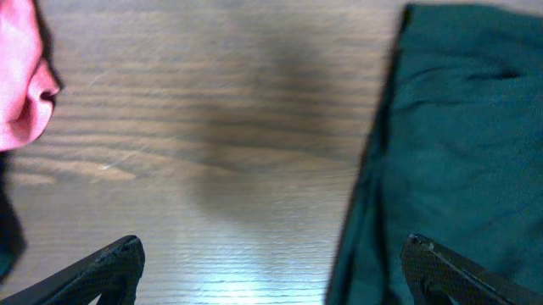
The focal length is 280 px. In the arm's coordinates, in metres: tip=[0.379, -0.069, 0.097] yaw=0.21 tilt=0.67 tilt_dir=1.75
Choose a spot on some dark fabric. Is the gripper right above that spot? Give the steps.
Dark fabric: pixel (450, 185)
Spot straight below the gripper: (268, 231)
Error right in the image ≈ 0.134 m
Error up in the image ≈ 0.034 m
Image right, in the arm's axes = (cos(yaw), sin(yaw)) = (cos(0.21), sin(0.21)) = (0.978, 0.208)
Image up, in the arm's axes = (-sin(yaw), cos(yaw)) = (-0.208, 0.978)
Move = error right · image right + error up · image up = 0.134 · (0.978, 0.208) + 0.034 · (-0.208, 0.978) = (0.124, 0.061) m
New position = tip + move = (0.379, -0.069) + (0.124, 0.061) = (0.503, -0.008) m
Length of the move = √(0.124² + 0.061²) = 0.138 m
Lined up (within 0.02 m)? 0.138 ≥ 0.02, so no
